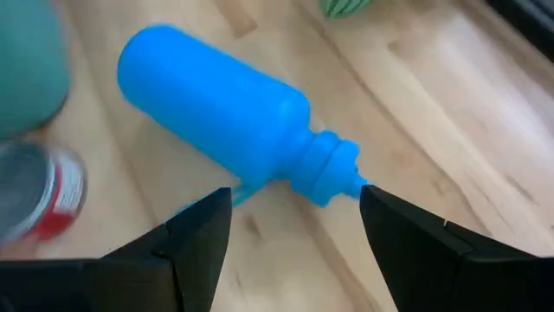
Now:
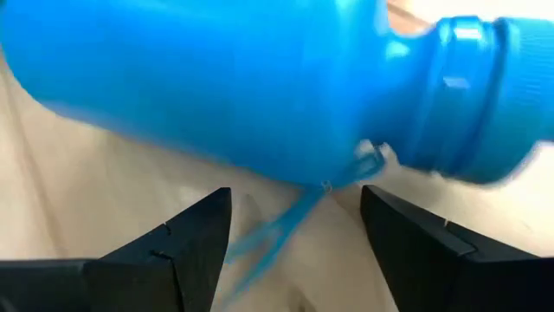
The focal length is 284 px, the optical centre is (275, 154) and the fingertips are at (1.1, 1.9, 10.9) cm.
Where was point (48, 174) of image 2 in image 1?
[124, 133]
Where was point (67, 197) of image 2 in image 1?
[134, 150]
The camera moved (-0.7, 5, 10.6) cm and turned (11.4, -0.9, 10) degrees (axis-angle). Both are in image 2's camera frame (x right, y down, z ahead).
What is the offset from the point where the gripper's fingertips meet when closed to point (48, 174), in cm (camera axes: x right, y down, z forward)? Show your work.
In image 1: (124, 133)
Lens distortion: small
With the camera's turn undone = (124, 133) rotated by (-11.4, 0.9, -10) degrees = (131, 216)
Parallax in x = 131 - 48 = 83 px
Pixels from centre = 131 - 275 = -144 px
Depth = (focal length · move right - pixels from centre · move ahead) / parallax = (284 · (-0.7) - (-144) · 10.6) / 83 = (-198.8 - (-1526.4)) / 83 = 1327.6 / 83 = 16.0 cm
Right of the camera ≈ -13.0 cm
Down from the camera ≈ 1.2 cm
Offset = (right, down, depth) - fingertips = (-13.0, 1.2, 16.0) - (1.1, 1.9, 10.9) = (-14.1, -0.7, 5.1) cm
Between the fingers? no
